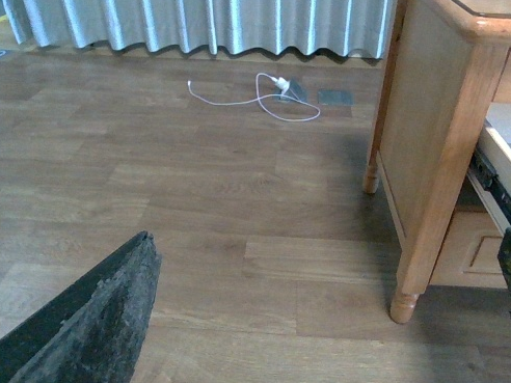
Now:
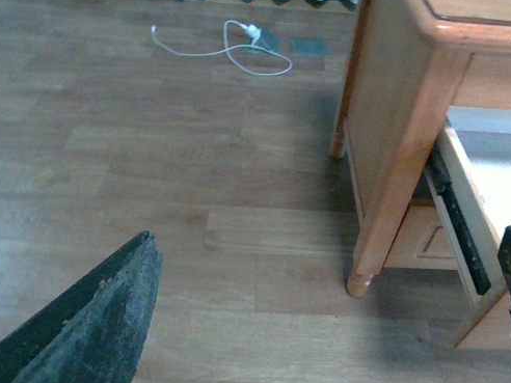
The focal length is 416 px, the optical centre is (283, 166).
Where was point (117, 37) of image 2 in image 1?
[156, 90]
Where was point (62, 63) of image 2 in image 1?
[106, 112]
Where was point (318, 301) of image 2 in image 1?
[361, 327]
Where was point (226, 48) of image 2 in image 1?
[258, 97]
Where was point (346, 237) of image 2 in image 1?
[385, 265]
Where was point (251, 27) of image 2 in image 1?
[281, 79]
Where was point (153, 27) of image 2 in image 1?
[189, 82]
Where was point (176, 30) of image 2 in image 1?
[210, 84]
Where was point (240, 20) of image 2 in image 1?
[270, 74]
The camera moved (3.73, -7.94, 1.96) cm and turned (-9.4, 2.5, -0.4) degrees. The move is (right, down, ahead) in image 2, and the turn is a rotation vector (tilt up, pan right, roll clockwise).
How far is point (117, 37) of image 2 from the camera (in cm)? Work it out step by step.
Same point in image 1: (156, 90)
Lens distortion: small
With the camera's turn undone = (156, 90) rotated by (9.4, -2.5, 0.4) degrees = (130, 14)
Shift in y = 14 - 37 = -23 px
Pixels from centre = 14 - 166 = -152 px
Depth = (focal length × move down - pixels from centre × move ahead) / shift = (416 × (-7.94) - (-152) × 1.96) / (-23) = (-3303.04 - (-297.92)) / (-23) = -3005.12 / (-23) = 130.7 cm
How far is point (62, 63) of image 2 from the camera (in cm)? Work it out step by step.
Same point in image 1: (106, 112)
Lens distortion: small
With the camera's turn undone = (106, 112) rotated by (9.4, -2.5, 0.4) degrees = (78, 37)
Shift in y = 37 - 63 = -26 px
Pixels from centre = 37 - 166 = -129 px
Depth = (focal length × move down - pixels from centre × move ahead) / shift = (416 × (-7.94) - (-129) × 1.96) / (-26) = (-3303.04 - (-252.84)) / (-26) = -3050.2 / (-26) = 117.3 cm
